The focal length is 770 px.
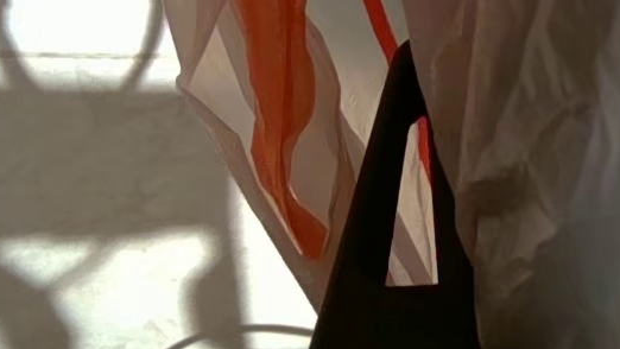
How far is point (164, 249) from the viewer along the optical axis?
435 millimetres

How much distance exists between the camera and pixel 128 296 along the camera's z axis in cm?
45.0

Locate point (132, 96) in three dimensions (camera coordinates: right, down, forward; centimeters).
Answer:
(-8.3, -3.8, 37.8)

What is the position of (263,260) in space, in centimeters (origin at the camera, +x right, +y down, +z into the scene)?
(-2.6, 4.7, 45.7)

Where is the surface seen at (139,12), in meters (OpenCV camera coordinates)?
(-0.076, -0.074, 0.355)

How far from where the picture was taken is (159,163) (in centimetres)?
40.2

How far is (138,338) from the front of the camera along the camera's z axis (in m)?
0.470

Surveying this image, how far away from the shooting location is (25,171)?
39.3cm

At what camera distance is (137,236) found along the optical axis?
0.427 m

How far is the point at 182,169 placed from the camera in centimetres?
40.7

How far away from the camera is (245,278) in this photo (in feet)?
1.506

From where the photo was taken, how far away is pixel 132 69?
37.0 centimetres
